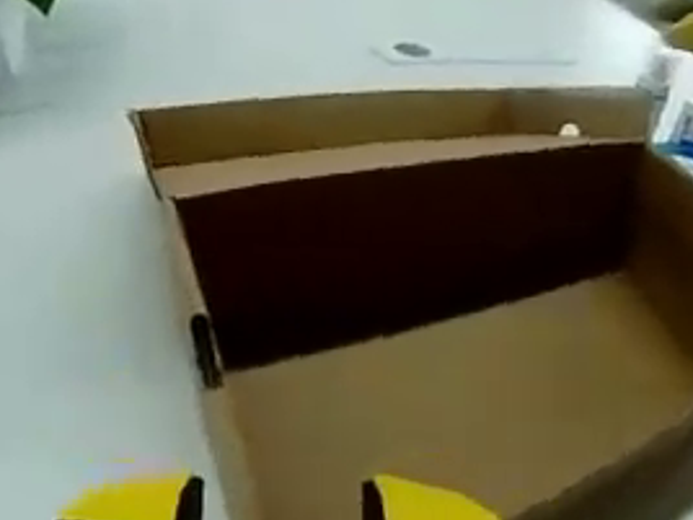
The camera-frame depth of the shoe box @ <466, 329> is 11.5 inches.
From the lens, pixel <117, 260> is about 11.7 inches away.
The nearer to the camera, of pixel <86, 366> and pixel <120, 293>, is pixel <86, 366>.
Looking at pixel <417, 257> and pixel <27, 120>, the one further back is pixel <27, 120>.
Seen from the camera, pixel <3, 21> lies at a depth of 16.3 inches.
